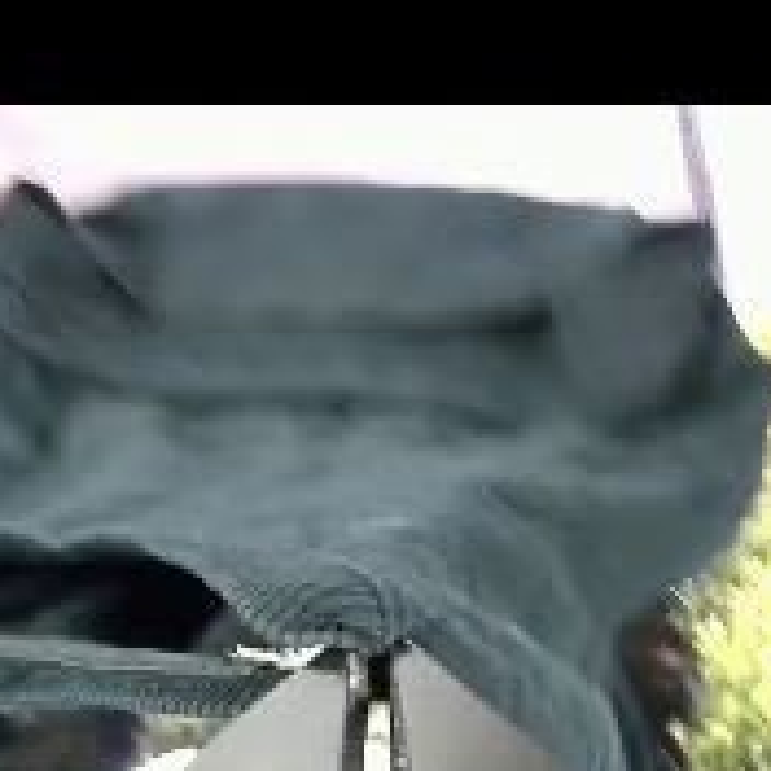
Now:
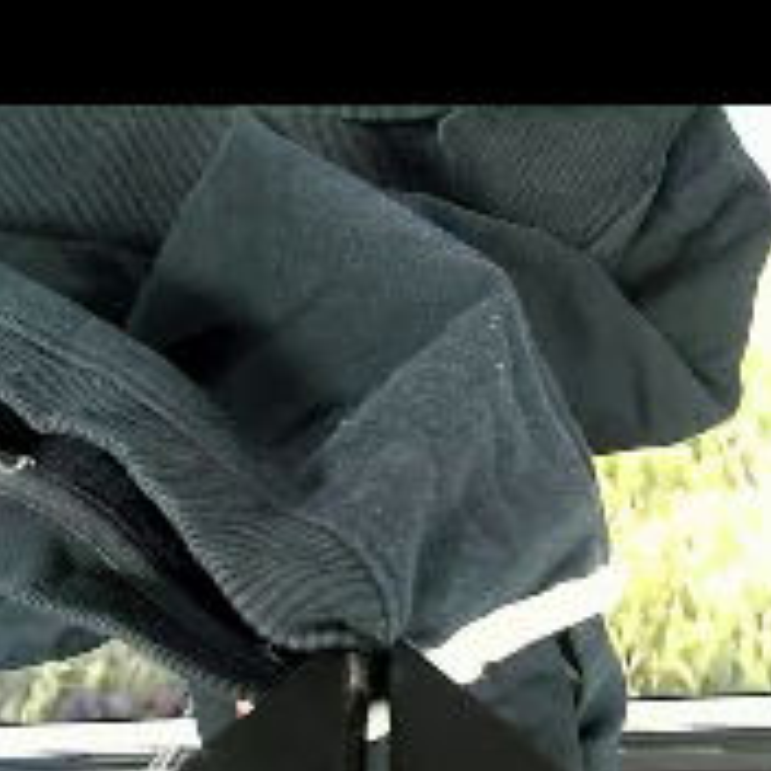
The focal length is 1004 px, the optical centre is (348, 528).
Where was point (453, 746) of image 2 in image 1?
on the gripper
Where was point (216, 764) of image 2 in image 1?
on the gripper
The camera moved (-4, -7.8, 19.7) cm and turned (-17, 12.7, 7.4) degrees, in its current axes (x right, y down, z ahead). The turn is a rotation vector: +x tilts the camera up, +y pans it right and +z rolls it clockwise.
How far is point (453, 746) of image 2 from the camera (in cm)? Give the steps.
Match in image 1: it moves with the camera, so can't triangulate
Depth by eye ≈ 14.4 cm
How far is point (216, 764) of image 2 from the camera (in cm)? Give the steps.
Match in image 1: it moves with the camera, so can't triangulate
Depth by eye ≈ 14.3 cm
